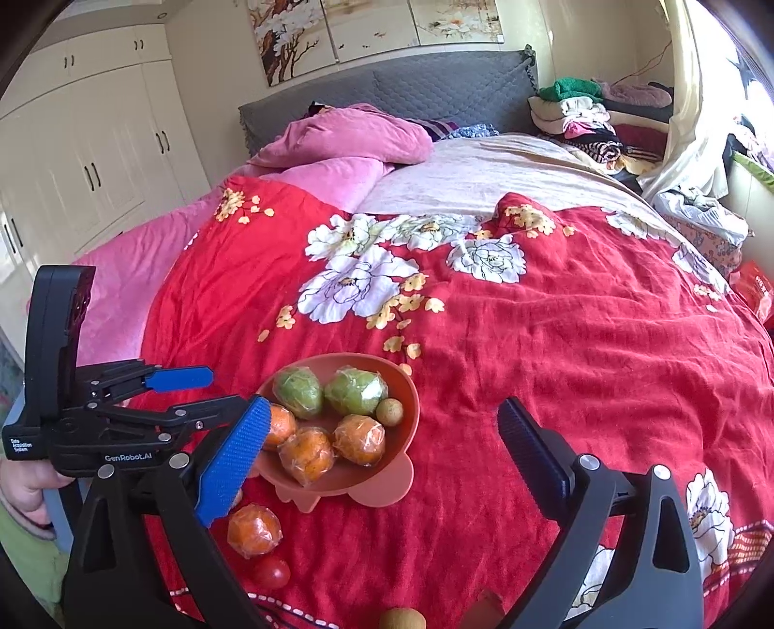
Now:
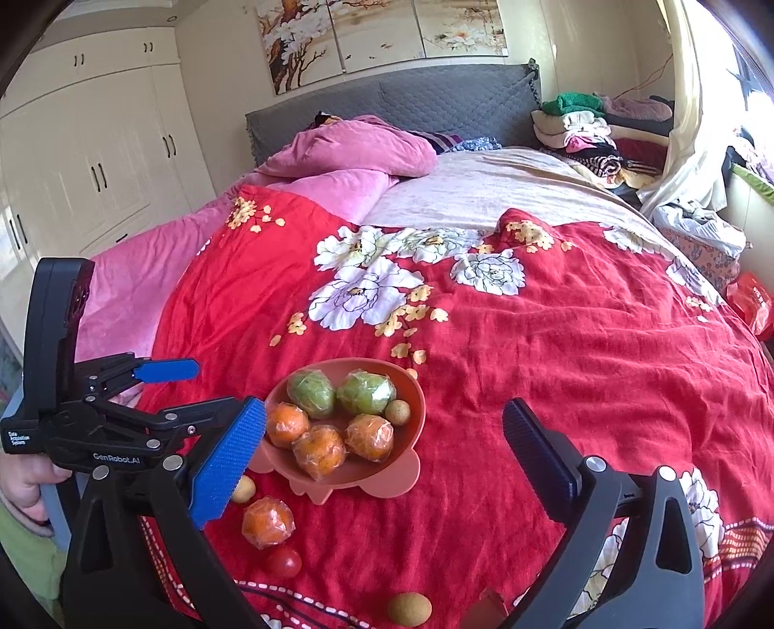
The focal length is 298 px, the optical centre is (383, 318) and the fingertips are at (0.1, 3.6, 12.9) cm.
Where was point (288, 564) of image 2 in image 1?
[275, 575]
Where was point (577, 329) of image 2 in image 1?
[582, 319]
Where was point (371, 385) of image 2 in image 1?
[360, 383]
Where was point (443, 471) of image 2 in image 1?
[439, 477]
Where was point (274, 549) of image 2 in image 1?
[261, 559]
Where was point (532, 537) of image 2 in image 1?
[536, 550]
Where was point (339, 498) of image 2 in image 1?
[328, 505]
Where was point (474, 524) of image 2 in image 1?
[472, 535]
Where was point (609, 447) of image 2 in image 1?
[619, 447]
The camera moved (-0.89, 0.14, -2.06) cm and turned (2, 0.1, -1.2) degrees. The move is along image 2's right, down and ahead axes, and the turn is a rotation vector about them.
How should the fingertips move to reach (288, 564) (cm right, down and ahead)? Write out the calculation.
Same point in image 1: (275, 575)
Lens distortion: too large to triangulate
Depth by eye ≈ 14.8 cm
Right of the camera ≈ -6.7 cm
Down from the camera ≈ 17.4 cm
Offset = (right, down, depth) - fingertips = (-6.7, 17.4, 14.8) - (0.1, 3.6, 12.9) = (-6.8, 13.8, 1.9) cm
Would closing now pinch that exact spot? no
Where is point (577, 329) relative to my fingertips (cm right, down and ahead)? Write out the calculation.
Same point in image 1: (582, 319)
Lens distortion: too large to triangulate
Depth by eye ≈ 25.4 cm
Right of the camera ≈ 19.6 cm
Down from the camera ≈ 1.1 cm
Offset = (right, down, depth) - fingertips = (19.6, 1.1, 25.4) - (0.1, 3.6, 12.9) = (19.5, -2.5, 12.5) cm
Would closing now pinch that exact spot? no
